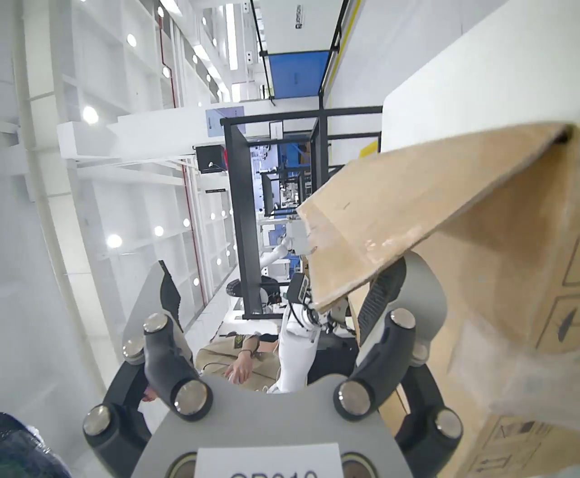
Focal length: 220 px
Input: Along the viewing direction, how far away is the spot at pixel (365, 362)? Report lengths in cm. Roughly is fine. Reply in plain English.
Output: From where the picture was taken, the spot at pixel (365, 362) is about 7 cm away.
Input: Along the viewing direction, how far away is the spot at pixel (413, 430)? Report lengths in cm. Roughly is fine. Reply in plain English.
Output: From where the picture was taken, the spot at pixel (413, 430) is about 7 cm away.
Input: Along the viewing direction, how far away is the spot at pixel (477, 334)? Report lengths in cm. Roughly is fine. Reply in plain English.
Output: From where the picture was taken, the spot at pixel (477, 334) is about 12 cm away.
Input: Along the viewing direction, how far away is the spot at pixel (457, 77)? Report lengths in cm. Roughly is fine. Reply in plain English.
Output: From where the picture was taken, the spot at pixel (457, 77) is about 30 cm away.
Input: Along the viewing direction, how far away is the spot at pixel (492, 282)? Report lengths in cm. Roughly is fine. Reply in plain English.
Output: From where the picture was taken, the spot at pixel (492, 282) is about 11 cm away.
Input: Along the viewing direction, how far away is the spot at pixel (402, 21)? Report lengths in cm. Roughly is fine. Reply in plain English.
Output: From where the picture was taken, the spot at pixel (402, 21) is about 140 cm away.
